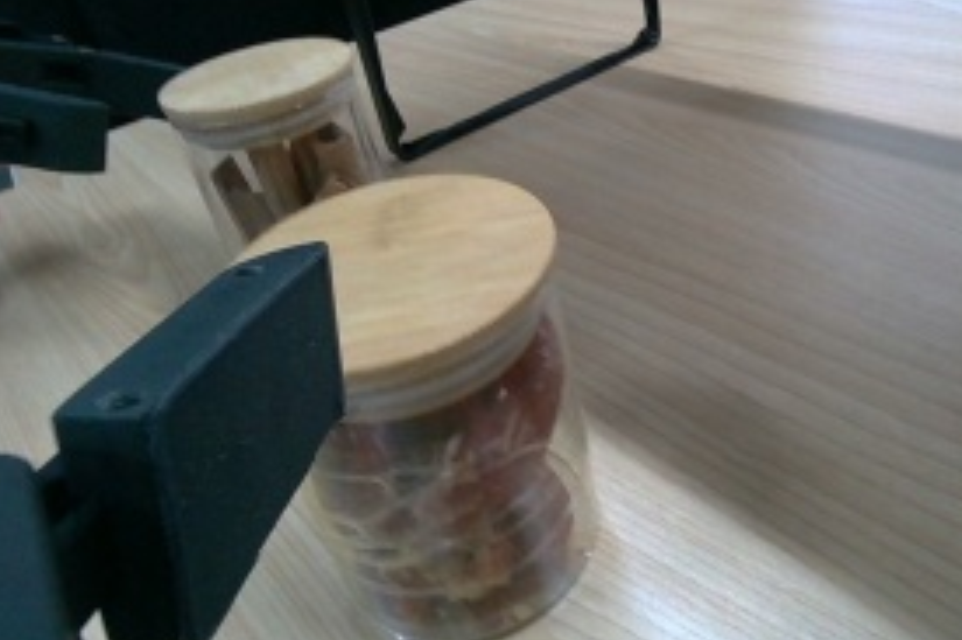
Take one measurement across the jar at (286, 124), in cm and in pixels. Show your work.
Real size: about 5.9 cm
Edges: (193, 168), (355, 93)
Size in the image = sqrt((355 - 193)^2 + (168 - 93)^2) = 179 px
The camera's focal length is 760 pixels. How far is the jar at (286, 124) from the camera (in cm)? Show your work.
Distance from the camera = focal length * real size / size in the image = 760 * 5.9 / 179 = 25.1 cm
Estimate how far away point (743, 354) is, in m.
0.237
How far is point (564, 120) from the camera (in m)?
0.409
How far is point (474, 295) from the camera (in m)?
0.136
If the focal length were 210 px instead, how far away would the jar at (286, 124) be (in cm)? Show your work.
Distance from the camera = focal length * real size / size in the image = 210 * 5.9 / 179 = 6.9 cm
